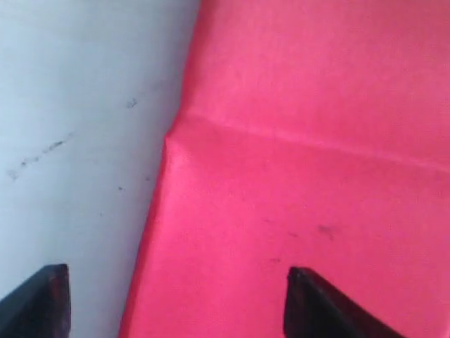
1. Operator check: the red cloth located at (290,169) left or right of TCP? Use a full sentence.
Aligning the TCP with the red cloth located at (290,169) requires a shift to the right.
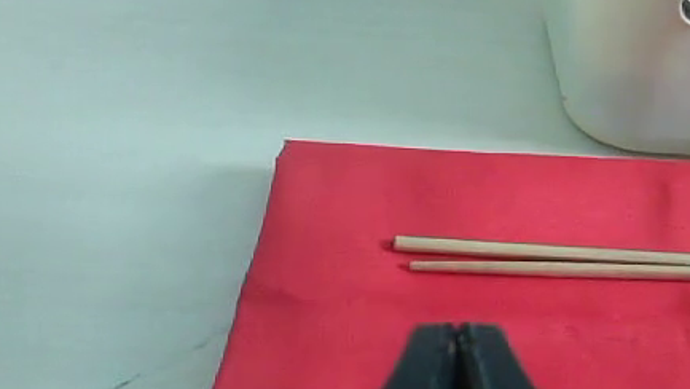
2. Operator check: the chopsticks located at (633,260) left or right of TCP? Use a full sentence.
Aligning the TCP with the chopsticks located at (633,260) requires a shift to the right.
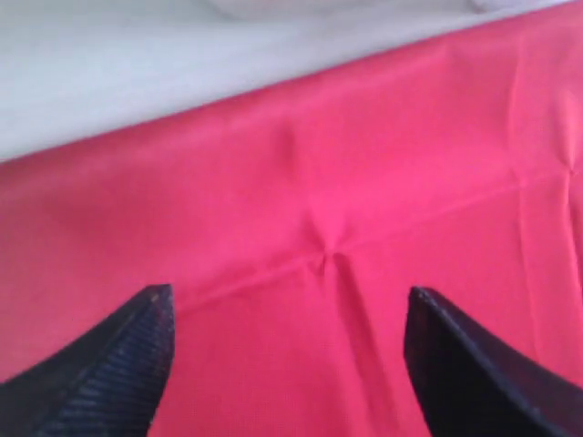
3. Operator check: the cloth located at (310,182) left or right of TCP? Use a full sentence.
Aligning the TCP with the cloth located at (310,182) requires a shift to the right.
